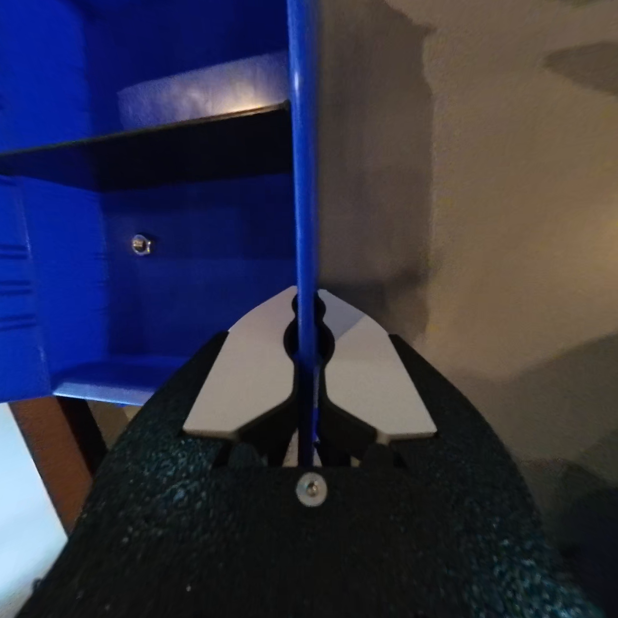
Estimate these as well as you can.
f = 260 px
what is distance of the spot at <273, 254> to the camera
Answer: Estimated at 18.6 centimeters.
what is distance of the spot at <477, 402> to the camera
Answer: Estimated at 16.5 centimeters.
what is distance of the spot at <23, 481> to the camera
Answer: Estimated at 23.5 centimeters.
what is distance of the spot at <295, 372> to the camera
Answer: Estimated at 8.0 centimeters.
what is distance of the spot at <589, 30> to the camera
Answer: Estimated at 12.9 centimeters.
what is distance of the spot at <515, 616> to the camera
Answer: Estimated at 3.7 centimeters.
